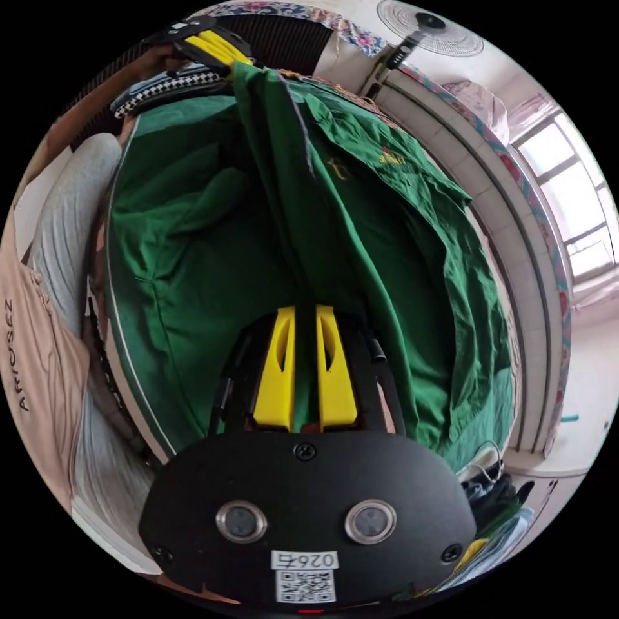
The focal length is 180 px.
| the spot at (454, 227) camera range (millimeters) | 367 |
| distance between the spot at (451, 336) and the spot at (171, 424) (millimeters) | 473 |
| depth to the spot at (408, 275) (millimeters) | 297 |
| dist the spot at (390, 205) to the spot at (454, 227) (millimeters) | 237 |
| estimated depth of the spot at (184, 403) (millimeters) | 178 |
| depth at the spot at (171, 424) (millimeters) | 156 |
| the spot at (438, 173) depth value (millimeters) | 376 |
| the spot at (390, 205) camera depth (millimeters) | 313 |
